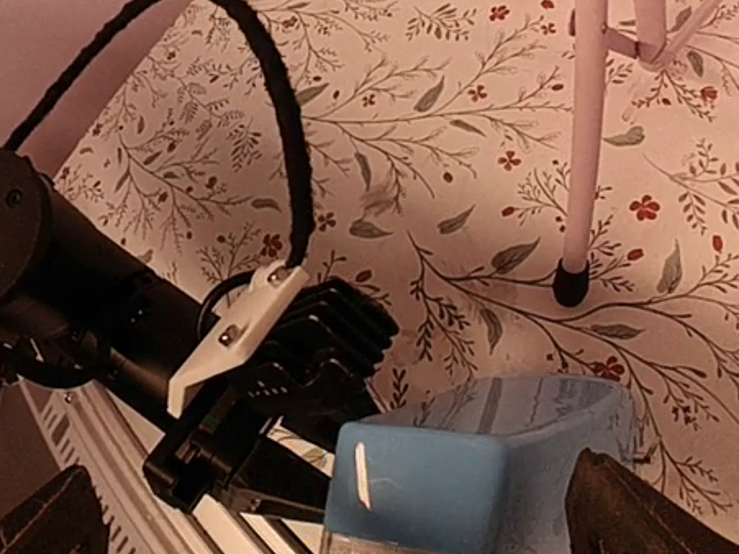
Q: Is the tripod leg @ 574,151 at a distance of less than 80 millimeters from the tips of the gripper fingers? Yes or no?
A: No
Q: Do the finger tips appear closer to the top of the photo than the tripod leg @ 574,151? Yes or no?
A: No
